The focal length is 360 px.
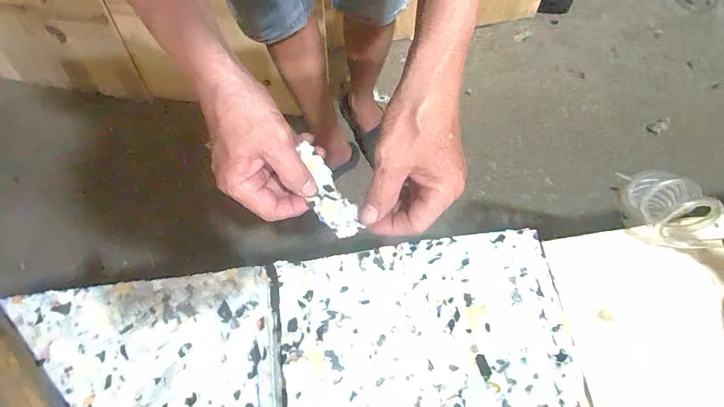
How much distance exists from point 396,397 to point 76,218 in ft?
3.74

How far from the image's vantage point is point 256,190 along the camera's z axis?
0.28 m

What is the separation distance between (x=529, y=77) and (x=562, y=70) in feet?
0.31

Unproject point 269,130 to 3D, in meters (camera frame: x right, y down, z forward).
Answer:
(-0.068, -0.053, 0.261)

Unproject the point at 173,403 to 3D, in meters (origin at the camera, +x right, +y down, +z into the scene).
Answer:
(-0.147, 0.156, 0.280)

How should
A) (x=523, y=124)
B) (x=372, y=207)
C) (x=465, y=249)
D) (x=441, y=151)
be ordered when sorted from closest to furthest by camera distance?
(x=441, y=151), (x=372, y=207), (x=465, y=249), (x=523, y=124)

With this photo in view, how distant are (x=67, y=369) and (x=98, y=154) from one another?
1.03 m

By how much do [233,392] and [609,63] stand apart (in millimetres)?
1204

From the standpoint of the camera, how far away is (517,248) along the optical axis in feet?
1.00

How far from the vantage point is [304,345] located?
291 mm

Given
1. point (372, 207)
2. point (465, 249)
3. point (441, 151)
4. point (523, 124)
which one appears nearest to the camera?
point (441, 151)

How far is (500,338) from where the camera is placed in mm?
282

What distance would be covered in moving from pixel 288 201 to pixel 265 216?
2.3 centimetres

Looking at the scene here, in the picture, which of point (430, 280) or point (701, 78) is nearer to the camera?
point (430, 280)

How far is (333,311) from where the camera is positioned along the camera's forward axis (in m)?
0.30

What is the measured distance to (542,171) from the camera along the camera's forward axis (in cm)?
89.1

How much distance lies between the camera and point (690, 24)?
104.6 cm

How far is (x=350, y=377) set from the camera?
0.28 m

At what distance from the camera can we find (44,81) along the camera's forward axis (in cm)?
104.7

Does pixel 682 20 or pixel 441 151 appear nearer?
pixel 441 151

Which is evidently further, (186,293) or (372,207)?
(186,293)

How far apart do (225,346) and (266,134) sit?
0.586 ft

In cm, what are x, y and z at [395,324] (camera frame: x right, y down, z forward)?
(2.7, 9.9, 29.2)
